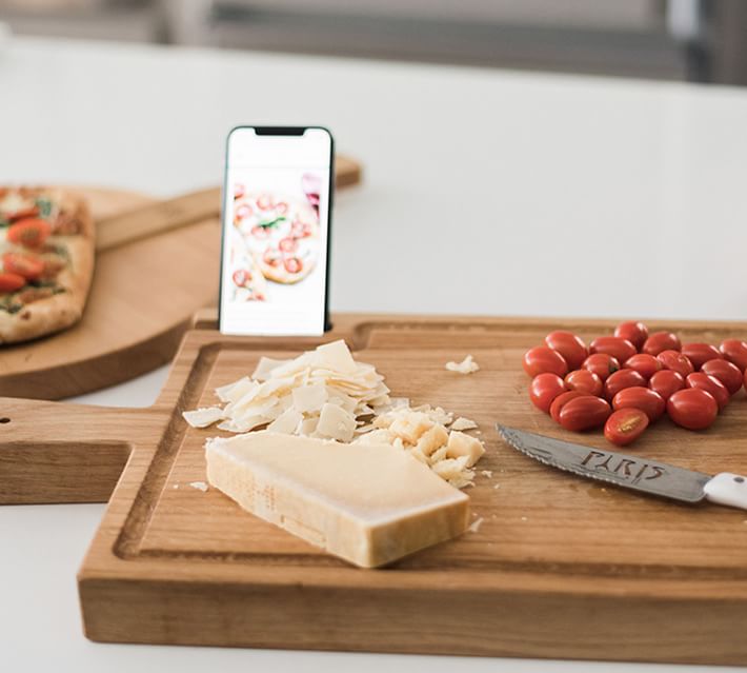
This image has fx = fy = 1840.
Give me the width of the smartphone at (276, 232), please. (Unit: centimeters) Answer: 6.9 cm
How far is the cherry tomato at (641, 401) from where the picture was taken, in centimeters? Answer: 107.9 cm
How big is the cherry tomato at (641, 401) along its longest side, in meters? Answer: 0.030 m
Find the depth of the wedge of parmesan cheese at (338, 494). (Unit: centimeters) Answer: 95.6 cm
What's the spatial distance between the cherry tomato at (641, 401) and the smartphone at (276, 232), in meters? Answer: 0.274 m
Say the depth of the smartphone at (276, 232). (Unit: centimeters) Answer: 120.3 cm
